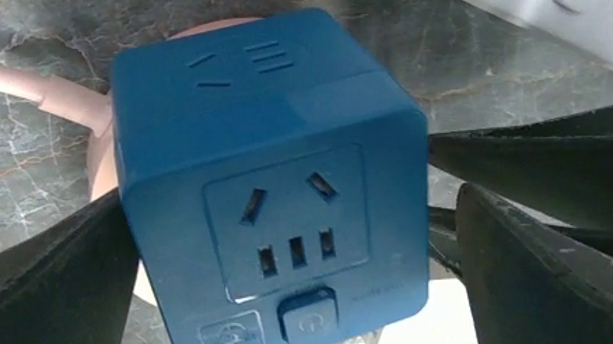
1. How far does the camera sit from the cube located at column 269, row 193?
about 11.6 centimeters
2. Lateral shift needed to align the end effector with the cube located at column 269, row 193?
left 0.5 centimeters
